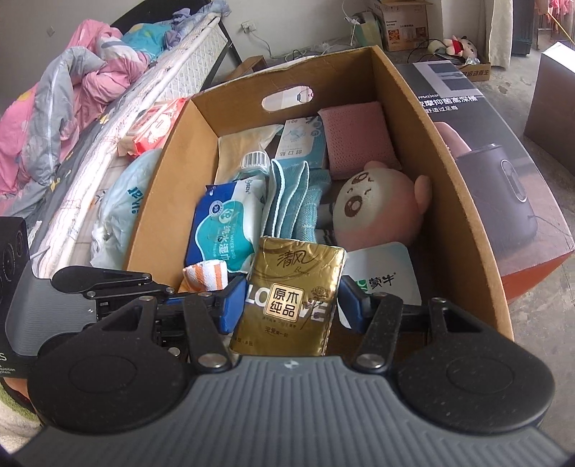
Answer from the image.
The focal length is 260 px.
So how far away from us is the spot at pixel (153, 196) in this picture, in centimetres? about 26.5 centimetres
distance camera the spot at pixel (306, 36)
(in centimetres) about 161.8 centimetres
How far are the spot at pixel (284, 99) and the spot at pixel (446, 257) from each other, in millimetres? about 312 millimetres
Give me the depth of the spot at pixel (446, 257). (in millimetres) about 184 millimetres
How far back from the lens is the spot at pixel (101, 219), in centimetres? about 30.4 centimetres
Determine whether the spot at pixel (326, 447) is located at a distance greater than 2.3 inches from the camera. no
